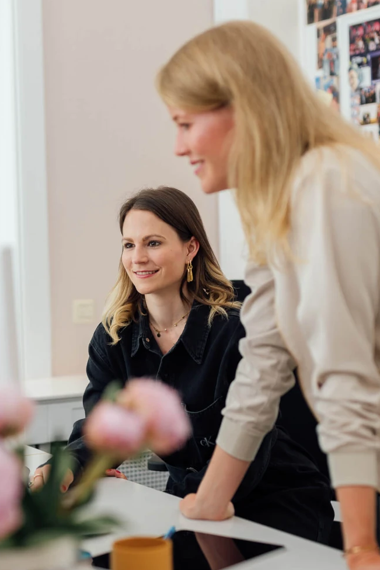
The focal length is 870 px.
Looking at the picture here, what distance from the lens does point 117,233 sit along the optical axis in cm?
326

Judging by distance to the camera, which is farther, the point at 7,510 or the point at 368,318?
the point at 368,318

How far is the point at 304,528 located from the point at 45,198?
1.80 meters

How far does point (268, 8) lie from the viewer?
3463 millimetres

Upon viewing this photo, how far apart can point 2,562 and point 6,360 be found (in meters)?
0.36

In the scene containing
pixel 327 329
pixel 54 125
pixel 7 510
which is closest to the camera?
pixel 7 510

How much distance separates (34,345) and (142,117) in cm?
97

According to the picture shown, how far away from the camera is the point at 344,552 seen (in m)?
1.21

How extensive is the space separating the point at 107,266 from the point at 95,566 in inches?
82.7

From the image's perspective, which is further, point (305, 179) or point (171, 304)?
point (171, 304)

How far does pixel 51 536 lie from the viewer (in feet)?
1.98

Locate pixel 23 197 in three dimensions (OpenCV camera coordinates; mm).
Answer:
(-592, -310, 3067)

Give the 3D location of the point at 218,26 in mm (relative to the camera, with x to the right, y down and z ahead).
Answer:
(39, -358, 1218)

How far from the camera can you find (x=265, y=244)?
118 cm

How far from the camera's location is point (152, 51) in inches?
133

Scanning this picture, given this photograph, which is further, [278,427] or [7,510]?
[278,427]

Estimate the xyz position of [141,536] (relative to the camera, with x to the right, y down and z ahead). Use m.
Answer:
(-0.07, 0.34, 1.16)

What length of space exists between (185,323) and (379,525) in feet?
2.03

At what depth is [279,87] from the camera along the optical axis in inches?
45.8

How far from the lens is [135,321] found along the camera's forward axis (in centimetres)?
204

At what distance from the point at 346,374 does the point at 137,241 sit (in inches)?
42.0

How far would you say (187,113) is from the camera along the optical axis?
3.97ft

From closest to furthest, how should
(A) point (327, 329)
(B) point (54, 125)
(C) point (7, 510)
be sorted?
(C) point (7, 510), (A) point (327, 329), (B) point (54, 125)
